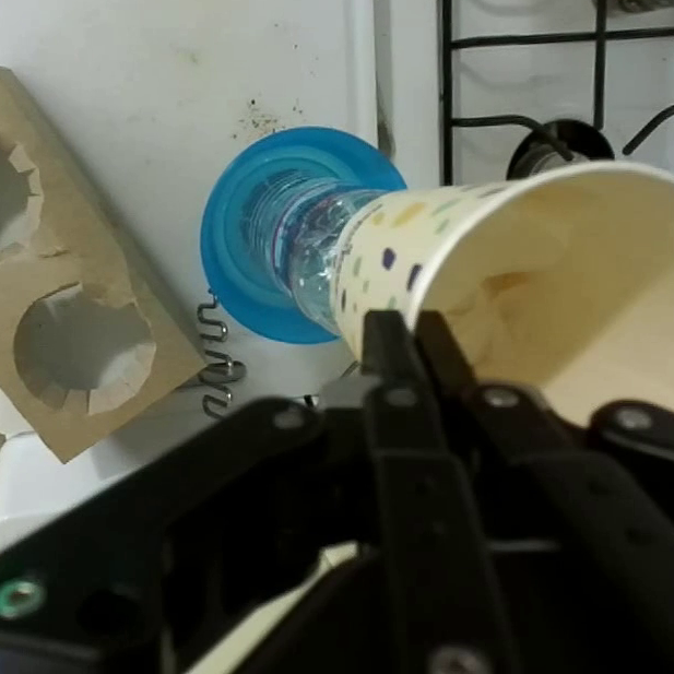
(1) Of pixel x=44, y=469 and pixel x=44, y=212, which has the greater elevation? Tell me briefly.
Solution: Pixel x=44, y=212 is higher.
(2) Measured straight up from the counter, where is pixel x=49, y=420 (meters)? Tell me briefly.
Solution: It's 0.071m up.
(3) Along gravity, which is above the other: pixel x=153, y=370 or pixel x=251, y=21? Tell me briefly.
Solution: It's pixel x=153, y=370.
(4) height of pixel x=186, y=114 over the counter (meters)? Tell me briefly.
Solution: Its height is 0.000m.
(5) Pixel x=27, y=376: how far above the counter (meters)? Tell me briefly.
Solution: Its height is 0.066m.
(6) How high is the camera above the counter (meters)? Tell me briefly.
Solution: The camera is at 0.546m.
